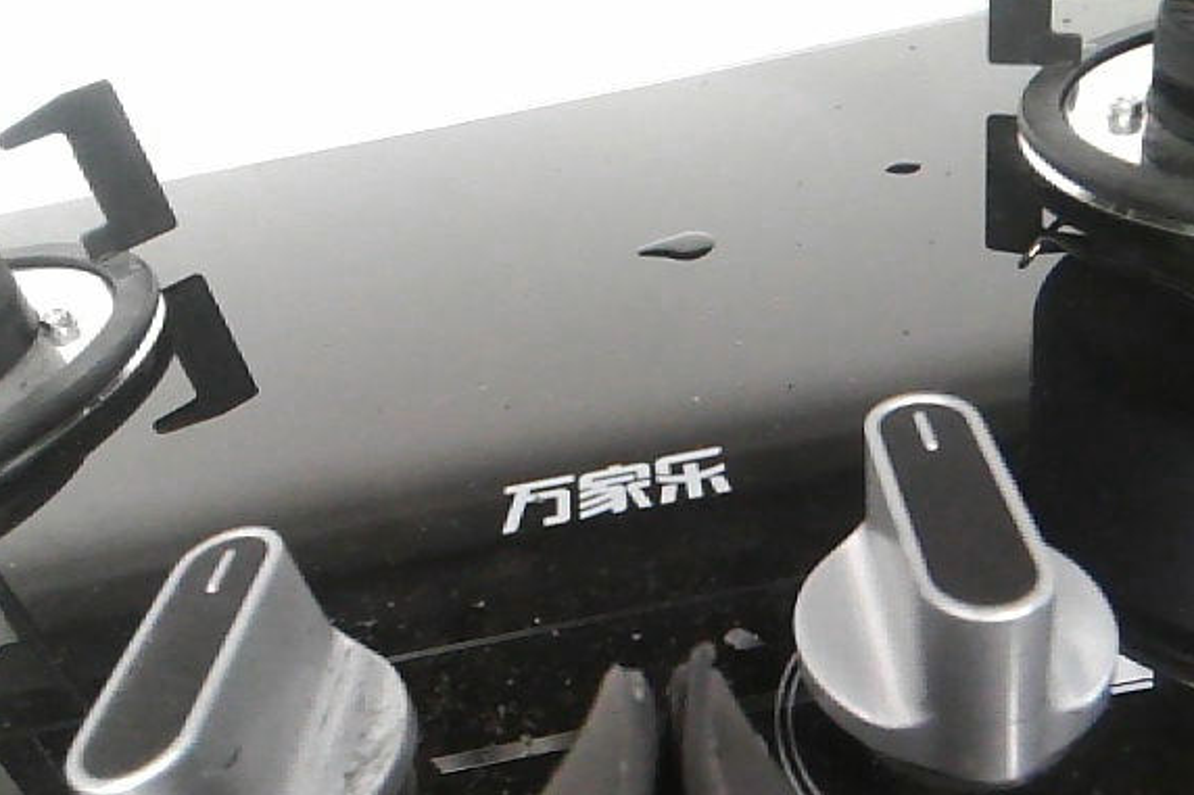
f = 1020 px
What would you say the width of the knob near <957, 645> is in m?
0.034
